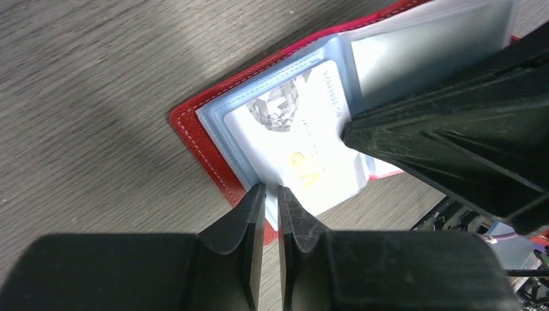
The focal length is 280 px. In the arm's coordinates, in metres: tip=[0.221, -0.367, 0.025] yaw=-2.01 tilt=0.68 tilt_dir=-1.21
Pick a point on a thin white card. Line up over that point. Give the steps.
Thin white card: at (294, 152)
Going straight down, the gripper lands at: (268, 190)
Gap right in the picture ≈ 0.013 m
Gap up in the picture ≈ 0.021 m
Picture right, in the arm's axes = (cos(yaw), sin(yaw)) = (cos(-2.01), sin(-2.01)) = (-0.425, -0.905)
Picture up, in the arm's axes = (-sin(yaw), cos(yaw)) = (0.905, -0.425)
Move = gap right × picture right + gap up × picture up = 0.013 × (-0.425, -0.905) + 0.021 × (0.905, -0.425) = (0.013, -0.021) m
Target = tip + move = (0.221, -0.367) + (0.013, -0.021) = (0.234, -0.388) m
Distance to move = √(0.013² + (-0.021)²) = 0.025 m
Already lined up (within 0.02 m)? 0.025 ≥ 0.02, so no
